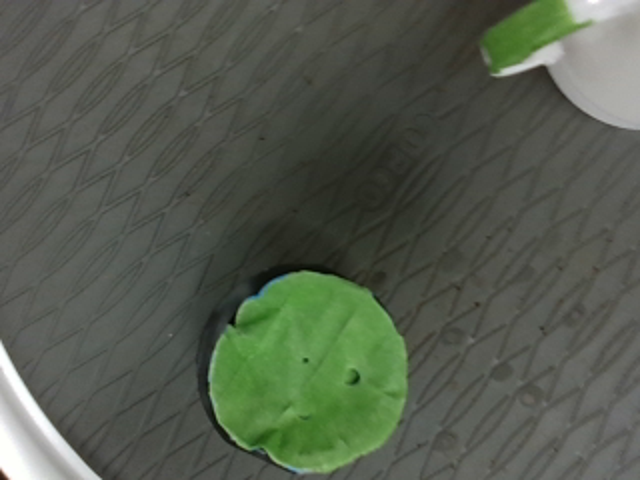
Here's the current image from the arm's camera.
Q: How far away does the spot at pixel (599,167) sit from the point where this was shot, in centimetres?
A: Close to 19.5 centimetres.
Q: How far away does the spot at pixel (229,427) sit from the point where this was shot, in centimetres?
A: Close to 15.2 centimetres.
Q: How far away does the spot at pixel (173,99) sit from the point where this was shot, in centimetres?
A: Close to 19.2 centimetres.
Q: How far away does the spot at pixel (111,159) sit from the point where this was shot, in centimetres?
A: Close to 19.1 centimetres.
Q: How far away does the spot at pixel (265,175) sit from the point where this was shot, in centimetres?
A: Close to 19.3 centimetres.
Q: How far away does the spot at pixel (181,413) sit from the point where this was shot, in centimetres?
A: Close to 19.1 centimetres.
